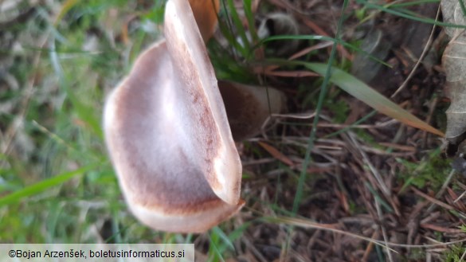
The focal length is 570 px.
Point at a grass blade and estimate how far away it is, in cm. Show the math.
Position in the image: (371, 98)
Edges: (306, 63), (443, 134)
Size in pixels = √((443 - 306)² + (134 - 63)²) = 154 px
Physical size ≈ 6.5 cm
Depth = focal length × physical size / size in pixels = 570 × 6.5 / 154 = 24.1 cm
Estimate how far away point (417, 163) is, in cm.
25.3
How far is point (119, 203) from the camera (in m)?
0.332
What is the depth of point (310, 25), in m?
0.288
